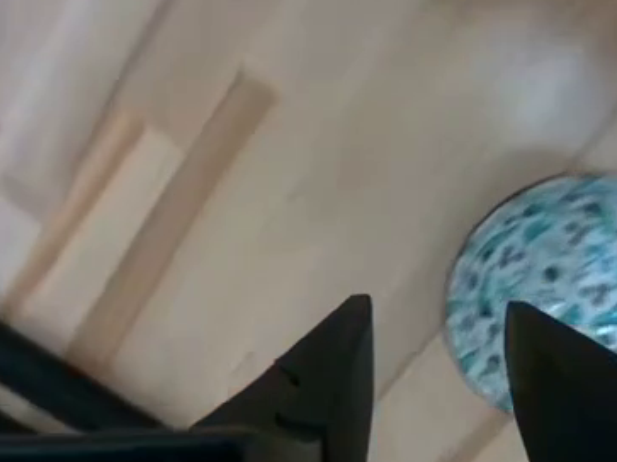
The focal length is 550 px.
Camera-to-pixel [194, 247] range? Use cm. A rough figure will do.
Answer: Around 32 cm.
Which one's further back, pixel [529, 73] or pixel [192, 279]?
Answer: I think pixel [192, 279].
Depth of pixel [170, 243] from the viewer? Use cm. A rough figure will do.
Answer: It's 32 cm away.
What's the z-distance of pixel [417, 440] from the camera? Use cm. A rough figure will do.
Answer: Somewhere near 32 cm.
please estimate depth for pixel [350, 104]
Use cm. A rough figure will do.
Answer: The camera is 28 cm from pixel [350, 104].
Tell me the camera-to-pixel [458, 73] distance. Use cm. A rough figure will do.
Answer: I'd estimate 27 cm.
